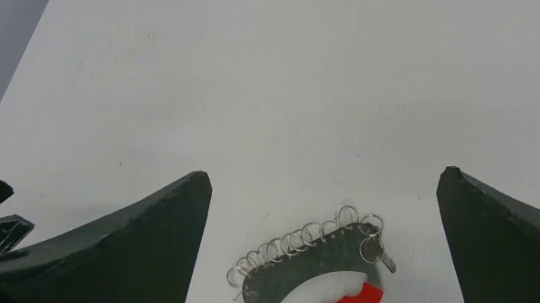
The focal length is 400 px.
Measured only along the gripper's pointing direction, how far away from the fingertips is the key at (x=372, y=248)? 7.2 centimeters
Please say if the key at (x=372, y=248) is on the left or right of the tool. right
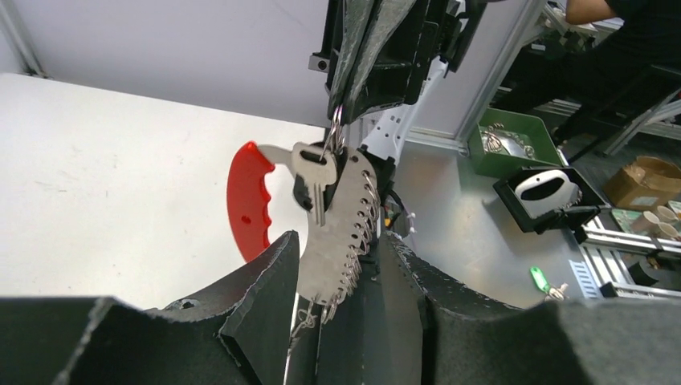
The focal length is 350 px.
Measured only along the gripper's pointing direction, how far away from the fingertips is the key at (x=316, y=170)? 3.7 centimeters
Please say if the key at (x=316, y=170) is on the left or right of the tool. left
